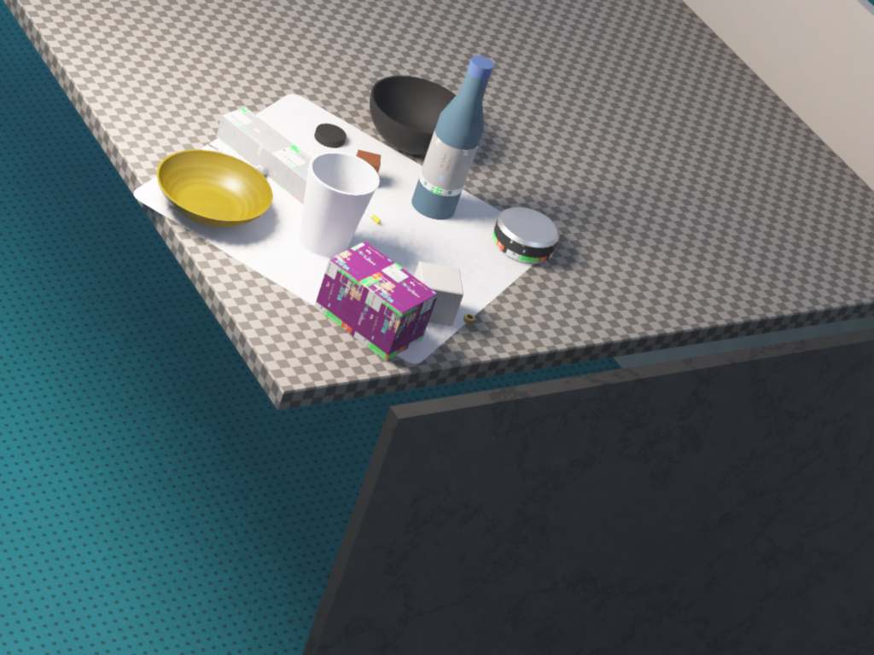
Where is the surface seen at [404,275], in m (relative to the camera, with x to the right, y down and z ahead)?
(-0.039, -0.063, 2.710)

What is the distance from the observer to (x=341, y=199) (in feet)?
9.044

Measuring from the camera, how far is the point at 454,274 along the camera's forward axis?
2781 mm

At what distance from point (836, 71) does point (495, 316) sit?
85.5 cm

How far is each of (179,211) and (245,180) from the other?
0.131 metres

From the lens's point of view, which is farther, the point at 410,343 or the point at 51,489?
the point at 51,489

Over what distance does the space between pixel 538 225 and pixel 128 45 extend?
0.627 meters

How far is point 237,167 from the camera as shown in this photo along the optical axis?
2.874m

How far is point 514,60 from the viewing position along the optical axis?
335.2 centimetres

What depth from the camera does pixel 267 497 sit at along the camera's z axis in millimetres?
3396

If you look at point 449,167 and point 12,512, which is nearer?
point 449,167

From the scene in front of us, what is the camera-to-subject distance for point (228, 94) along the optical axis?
3.058m

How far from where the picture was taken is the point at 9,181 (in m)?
3.837

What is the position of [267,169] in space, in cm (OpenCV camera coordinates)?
(-22.1, -20.7, 291.9)

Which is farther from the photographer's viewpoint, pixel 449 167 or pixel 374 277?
pixel 449 167

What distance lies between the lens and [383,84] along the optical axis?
121.50 inches

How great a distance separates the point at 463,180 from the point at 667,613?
0.629 m
